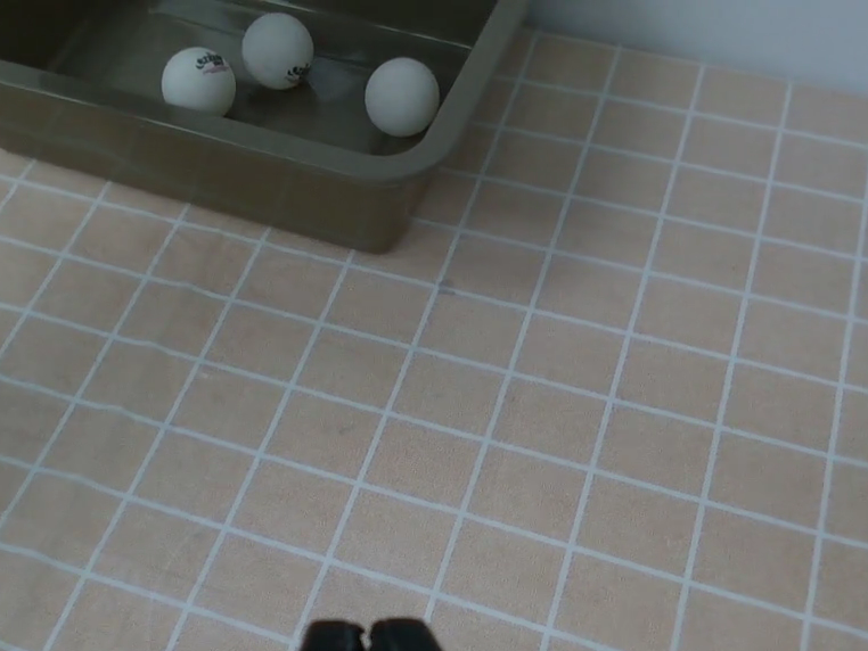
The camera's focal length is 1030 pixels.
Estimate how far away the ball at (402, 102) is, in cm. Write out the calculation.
Real size ≈ 4.0 cm
Edge pixels: (402, 57), (402, 137)
Apparent size = 137 − 57 = 80 px
Distance = focal length × real size ÷ apparent size = 1030 × 4.0 ÷ 80 = 51.5 cm
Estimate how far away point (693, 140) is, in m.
0.56
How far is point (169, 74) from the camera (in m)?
0.55
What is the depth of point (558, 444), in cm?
46.3
